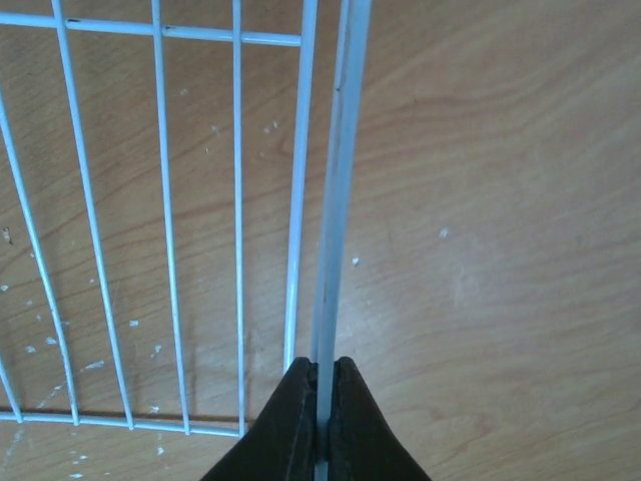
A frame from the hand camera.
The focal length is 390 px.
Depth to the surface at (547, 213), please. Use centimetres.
About 17.7 centimetres.

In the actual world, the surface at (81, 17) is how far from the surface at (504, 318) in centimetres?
About 22.7 centimetres.

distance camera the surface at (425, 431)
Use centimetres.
About 21.9 centimetres.

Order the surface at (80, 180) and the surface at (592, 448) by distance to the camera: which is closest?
The surface at (80, 180).

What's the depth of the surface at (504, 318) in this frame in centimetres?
About 19.5 centimetres.

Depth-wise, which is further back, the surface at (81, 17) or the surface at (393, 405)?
The surface at (393, 405).

